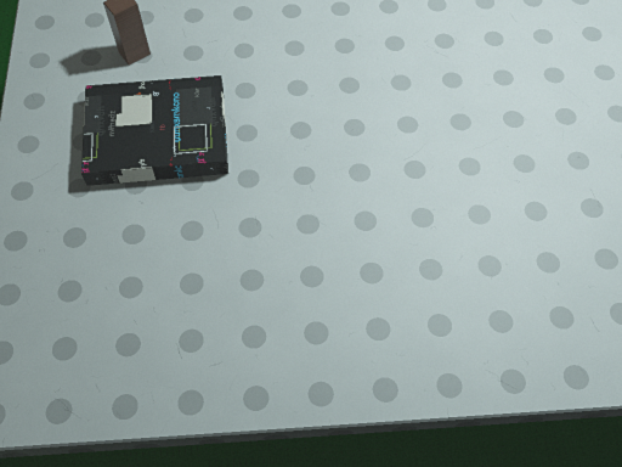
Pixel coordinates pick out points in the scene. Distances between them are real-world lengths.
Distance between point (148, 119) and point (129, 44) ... 9.8 cm
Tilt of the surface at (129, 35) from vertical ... 0°
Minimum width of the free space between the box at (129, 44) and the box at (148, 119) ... 4.1 cm
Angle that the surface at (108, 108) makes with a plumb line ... 90°
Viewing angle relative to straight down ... 28°
